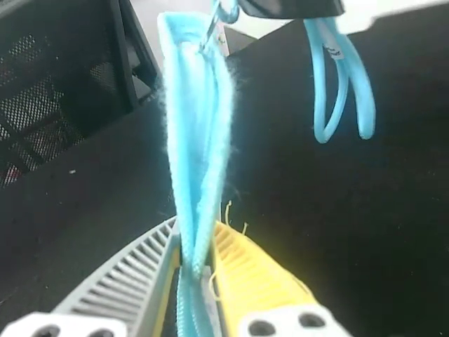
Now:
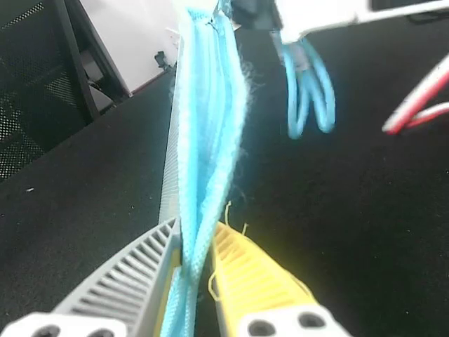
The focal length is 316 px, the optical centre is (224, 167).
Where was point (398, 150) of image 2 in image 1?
[447, 165]
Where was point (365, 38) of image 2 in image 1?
[418, 44]
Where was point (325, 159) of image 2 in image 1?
[368, 167]
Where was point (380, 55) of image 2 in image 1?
[433, 63]
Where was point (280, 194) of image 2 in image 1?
[317, 199]
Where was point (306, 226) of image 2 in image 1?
[344, 234]
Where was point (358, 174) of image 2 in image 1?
[402, 186]
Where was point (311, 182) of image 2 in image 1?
[351, 190]
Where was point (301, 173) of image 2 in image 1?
[341, 179]
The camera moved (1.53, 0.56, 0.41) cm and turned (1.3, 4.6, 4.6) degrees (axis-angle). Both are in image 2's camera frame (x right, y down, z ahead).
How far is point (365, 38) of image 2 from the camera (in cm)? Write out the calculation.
Same point in image 1: (418, 44)
Lens distortion: small
With the camera's turn undone = (418, 44) rotated by (-1.3, -4.6, -4.6) degrees = (374, 44)
Parallax in x = 374 − 365 = 9 px, too small to triangulate
Depth ≈ 47.7 cm
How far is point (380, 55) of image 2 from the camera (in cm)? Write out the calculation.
Same point in image 1: (433, 63)
Lens distortion: small
With the camera's turn undone = (433, 63) rotated by (-1.3, -4.6, -4.6) degrees = (389, 61)
Parallax in x = 389 − 380 = 9 px, too small to triangulate
Depth ≈ 43.4 cm
